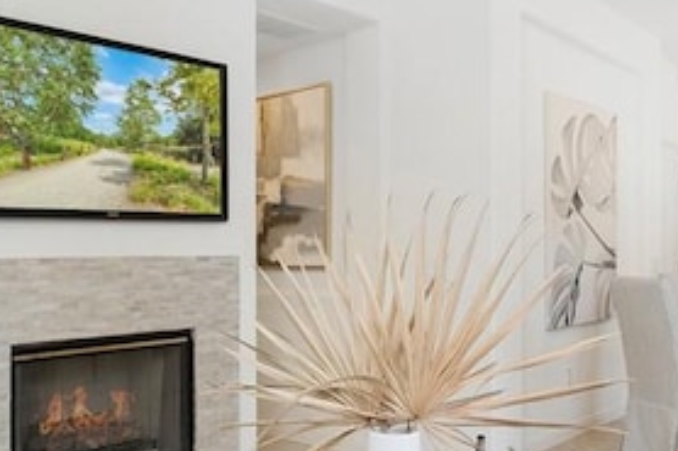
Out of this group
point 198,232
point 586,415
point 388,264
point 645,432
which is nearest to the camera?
point 388,264

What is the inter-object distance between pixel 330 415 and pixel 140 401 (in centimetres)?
176

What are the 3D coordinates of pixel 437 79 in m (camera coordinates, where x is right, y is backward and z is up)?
(0.53, -4.31, 0.80)

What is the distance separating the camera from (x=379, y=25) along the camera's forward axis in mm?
4528

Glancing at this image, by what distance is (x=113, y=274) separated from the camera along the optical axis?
305cm

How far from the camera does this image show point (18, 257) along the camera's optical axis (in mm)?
2759

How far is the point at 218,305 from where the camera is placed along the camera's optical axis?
3442 millimetres

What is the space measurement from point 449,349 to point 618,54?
440cm

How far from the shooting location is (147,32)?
321 cm

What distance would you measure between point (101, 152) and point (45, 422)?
3.43 ft

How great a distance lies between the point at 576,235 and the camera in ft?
16.1

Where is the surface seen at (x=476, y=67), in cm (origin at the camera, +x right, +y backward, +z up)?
(71, -415, 83)

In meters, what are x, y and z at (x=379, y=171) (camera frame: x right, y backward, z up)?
(0.22, -4.49, 0.30)

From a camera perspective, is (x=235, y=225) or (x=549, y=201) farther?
(x=549, y=201)

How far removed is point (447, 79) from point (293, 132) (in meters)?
1.10

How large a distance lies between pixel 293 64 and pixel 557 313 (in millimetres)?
2204

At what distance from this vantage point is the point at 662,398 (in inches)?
159

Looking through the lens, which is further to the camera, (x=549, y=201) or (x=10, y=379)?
(x=549, y=201)

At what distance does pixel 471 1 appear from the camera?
4163 millimetres

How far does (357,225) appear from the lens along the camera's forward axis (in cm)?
454

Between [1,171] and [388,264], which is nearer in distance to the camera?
[388,264]

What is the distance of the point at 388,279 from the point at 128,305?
5.86 feet

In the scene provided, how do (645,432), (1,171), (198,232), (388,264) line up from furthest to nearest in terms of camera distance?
(645,432) → (198,232) → (1,171) → (388,264)
